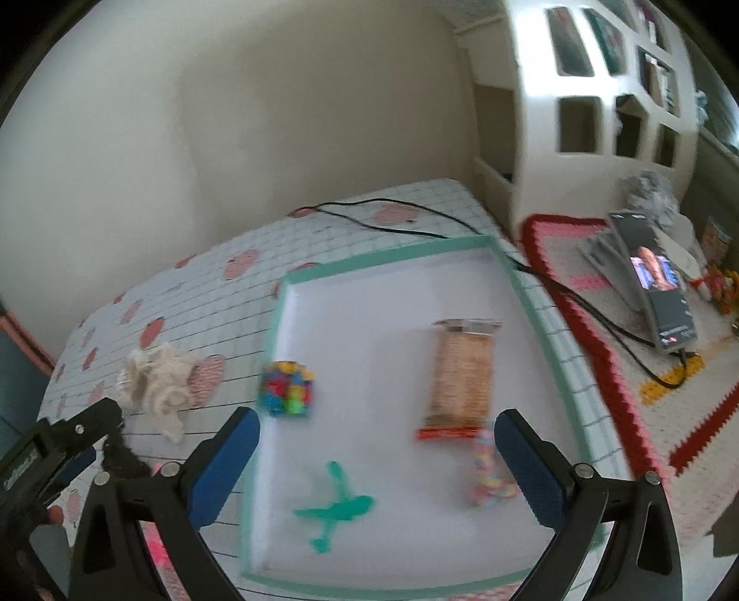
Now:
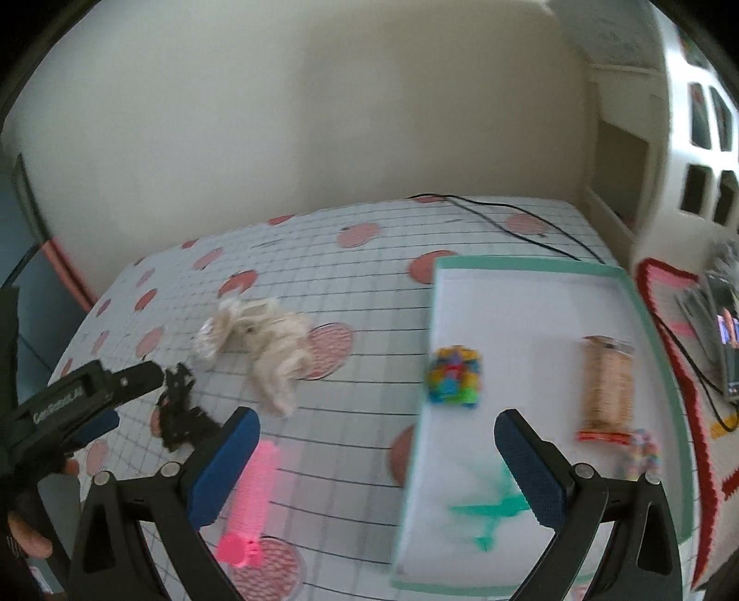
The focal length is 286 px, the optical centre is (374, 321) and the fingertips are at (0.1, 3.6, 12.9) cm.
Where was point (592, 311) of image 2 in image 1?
[455, 291]
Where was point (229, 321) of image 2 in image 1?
[136, 369]
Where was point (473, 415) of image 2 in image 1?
[310, 424]
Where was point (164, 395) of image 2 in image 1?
[105, 442]
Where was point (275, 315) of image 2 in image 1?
[165, 358]
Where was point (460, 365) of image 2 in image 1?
[281, 380]
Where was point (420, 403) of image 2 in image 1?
[262, 418]
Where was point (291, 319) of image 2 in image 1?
[172, 359]
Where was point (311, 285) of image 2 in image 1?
[200, 322]
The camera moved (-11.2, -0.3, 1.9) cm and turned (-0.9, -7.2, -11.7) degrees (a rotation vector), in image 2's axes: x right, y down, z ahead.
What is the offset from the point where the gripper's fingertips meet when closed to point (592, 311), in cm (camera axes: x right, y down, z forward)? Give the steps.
In image 1: (455, 291)
Lens distortion: too large to triangulate
Depth by eye ~ 23.1 cm
Right of the camera ~ 22.5 cm
Down from the camera ~ -1.0 cm
From the fingertips = (right, down, depth) - fingertips = (22.5, -1.0, 23.1) - (0.1, 3.6, 12.9) = (22.4, -4.6, 10.2) cm
If I closed now, would that point be between the fingertips? no
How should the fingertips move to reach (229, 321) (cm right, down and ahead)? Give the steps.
In image 1: (136, 369)
Lens distortion: too large to triangulate
Depth by eye ~ 27.1 cm
Right of the camera ~ -15.1 cm
Down from the camera ~ 0.0 cm
From the fingertips = (right, down, depth) - fingertips = (-15.1, 0.0, 27.1) - (0.1, 3.6, 12.9) = (-15.2, -3.6, 14.2) cm
If I closed now, would that point be between the fingertips? no
